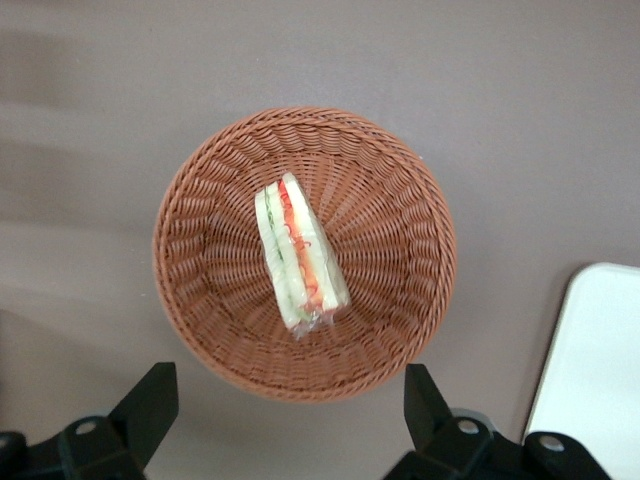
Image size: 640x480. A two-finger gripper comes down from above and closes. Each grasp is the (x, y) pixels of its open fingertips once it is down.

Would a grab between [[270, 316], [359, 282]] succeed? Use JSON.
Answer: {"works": true}

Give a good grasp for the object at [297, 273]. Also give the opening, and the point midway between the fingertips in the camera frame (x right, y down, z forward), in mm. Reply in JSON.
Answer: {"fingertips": [[274, 317], [348, 261]], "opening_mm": 81, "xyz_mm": [-10, 38, 332]}

